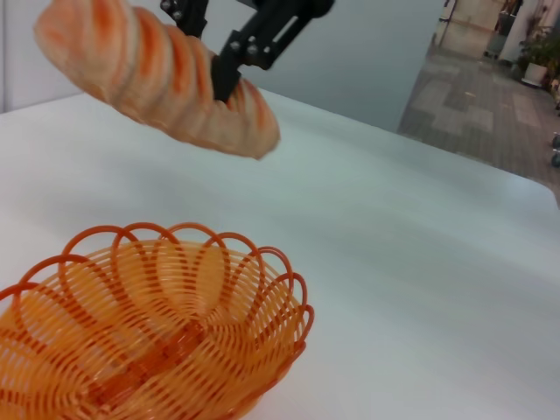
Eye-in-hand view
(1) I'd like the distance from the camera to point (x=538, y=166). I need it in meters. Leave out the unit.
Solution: 2.848
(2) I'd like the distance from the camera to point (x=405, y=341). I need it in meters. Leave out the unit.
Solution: 0.351
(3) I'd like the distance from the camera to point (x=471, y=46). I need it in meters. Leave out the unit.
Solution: 5.148
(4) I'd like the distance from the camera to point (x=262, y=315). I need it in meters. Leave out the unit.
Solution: 0.308
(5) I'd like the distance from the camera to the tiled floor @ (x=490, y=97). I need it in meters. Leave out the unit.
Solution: 4.219
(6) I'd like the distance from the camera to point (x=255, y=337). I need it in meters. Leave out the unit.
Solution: 0.299
